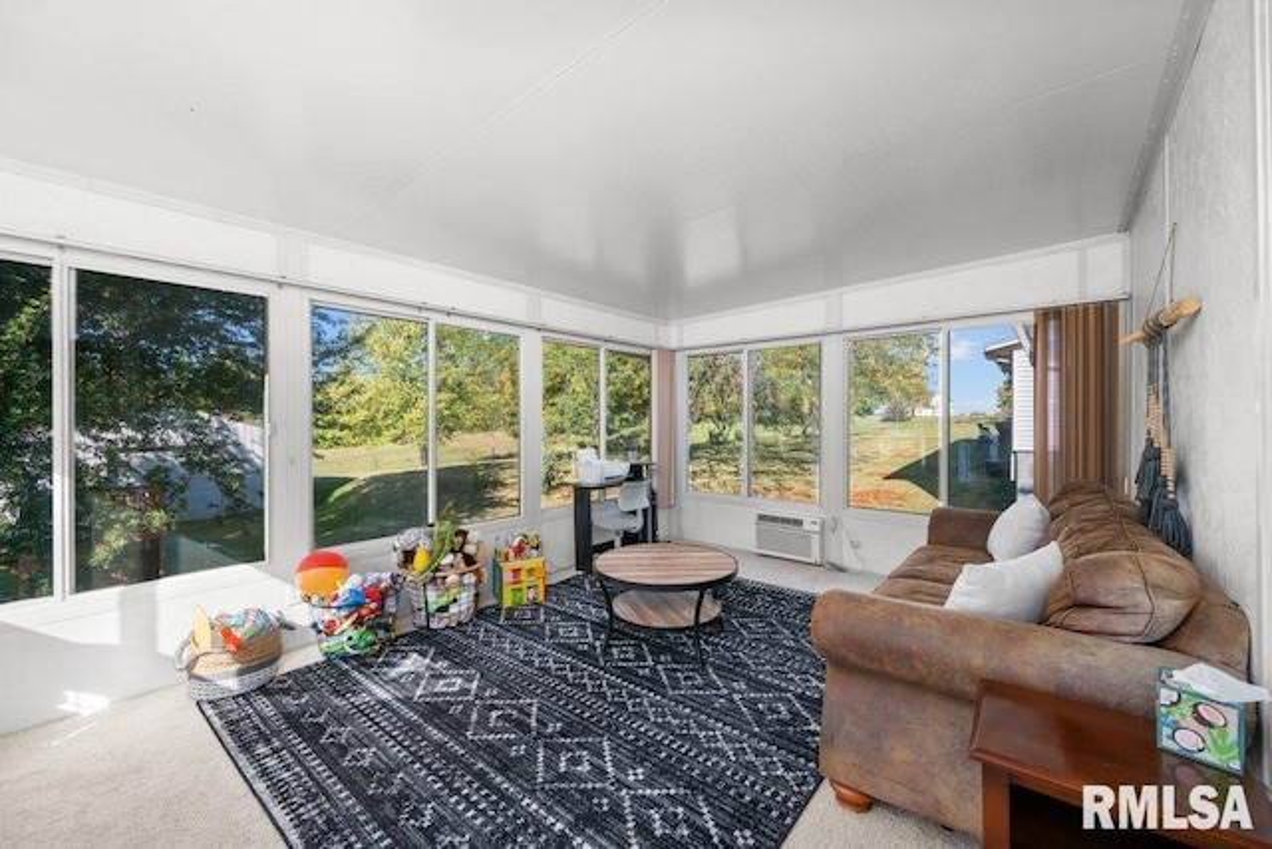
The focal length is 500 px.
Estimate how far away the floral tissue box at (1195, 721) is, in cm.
103.3
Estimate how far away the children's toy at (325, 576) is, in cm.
285.0
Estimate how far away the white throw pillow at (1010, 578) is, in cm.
159.4
